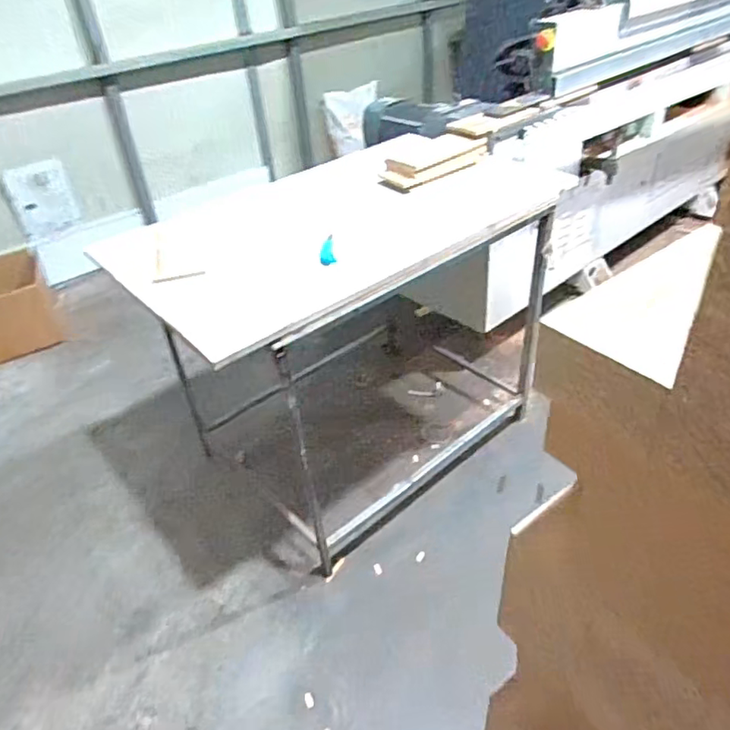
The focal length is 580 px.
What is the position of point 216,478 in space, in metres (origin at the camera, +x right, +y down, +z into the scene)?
(-0.527, 0.403, 2.064)

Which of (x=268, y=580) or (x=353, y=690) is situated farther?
(x=268, y=580)

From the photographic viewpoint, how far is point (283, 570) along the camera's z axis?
1837 mm

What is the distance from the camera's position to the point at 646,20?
2.356m

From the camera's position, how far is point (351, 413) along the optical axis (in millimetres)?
2519

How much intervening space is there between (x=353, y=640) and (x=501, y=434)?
878 millimetres

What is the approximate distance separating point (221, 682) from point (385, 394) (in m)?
1.324

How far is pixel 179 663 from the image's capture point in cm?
162.3

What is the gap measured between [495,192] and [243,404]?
1217 millimetres

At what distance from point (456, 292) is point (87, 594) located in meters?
1.945

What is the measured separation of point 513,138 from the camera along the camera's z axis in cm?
194.7

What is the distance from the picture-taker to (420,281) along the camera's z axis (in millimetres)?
2752

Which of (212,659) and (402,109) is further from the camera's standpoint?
(402,109)

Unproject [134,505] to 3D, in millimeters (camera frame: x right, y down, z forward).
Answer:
(-784, 479, 1979)

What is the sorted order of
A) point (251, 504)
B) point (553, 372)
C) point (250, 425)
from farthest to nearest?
1. point (250, 425)
2. point (251, 504)
3. point (553, 372)

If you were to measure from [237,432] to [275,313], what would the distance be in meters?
1.063

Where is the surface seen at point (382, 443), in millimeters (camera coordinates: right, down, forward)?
(75, 331, 2447)

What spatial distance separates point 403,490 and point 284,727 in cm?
77.4

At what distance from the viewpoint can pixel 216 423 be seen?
7.202 ft

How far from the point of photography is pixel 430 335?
2.795m

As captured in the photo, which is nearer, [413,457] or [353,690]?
[353,690]

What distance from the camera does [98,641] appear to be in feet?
5.602

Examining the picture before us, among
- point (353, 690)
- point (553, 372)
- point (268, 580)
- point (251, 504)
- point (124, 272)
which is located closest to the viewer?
point (553, 372)
